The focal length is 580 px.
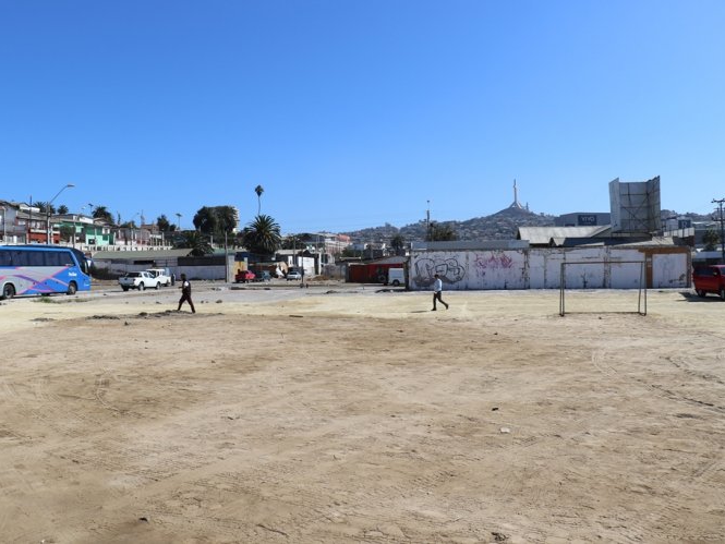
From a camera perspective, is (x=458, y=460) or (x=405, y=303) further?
(x=405, y=303)

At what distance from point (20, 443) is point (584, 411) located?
6.44 meters

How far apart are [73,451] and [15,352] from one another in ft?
26.3

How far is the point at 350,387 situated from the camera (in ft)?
28.9

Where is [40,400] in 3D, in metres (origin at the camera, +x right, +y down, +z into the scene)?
(-4.40, 1.76, 7.88)

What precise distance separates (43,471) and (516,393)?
5.98 meters

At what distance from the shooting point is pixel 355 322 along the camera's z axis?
64.9 ft

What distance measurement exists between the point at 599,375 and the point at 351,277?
61899 millimetres

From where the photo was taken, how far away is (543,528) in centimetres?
405

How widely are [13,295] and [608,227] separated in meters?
68.4

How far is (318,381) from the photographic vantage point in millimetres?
9334

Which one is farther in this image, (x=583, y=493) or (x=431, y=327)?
(x=431, y=327)

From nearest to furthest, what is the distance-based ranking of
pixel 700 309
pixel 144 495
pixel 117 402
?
pixel 144 495 → pixel 117 402 → pixel 700 309

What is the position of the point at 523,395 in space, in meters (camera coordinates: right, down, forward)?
(2.26, 1.73, 8.20)

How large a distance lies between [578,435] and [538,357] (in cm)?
554

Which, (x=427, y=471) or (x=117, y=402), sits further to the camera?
(x=117, y=402)

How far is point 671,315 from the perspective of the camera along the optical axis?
2059cm

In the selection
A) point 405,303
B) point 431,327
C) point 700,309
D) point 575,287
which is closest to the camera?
point 431,327

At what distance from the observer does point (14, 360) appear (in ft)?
37.0

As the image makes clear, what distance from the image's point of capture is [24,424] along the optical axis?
672 centimetres

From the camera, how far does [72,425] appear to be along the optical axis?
667cm

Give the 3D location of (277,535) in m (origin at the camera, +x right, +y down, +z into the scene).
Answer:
(-0.57, 1.78, 3.92)

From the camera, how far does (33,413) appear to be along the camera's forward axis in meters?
7.20
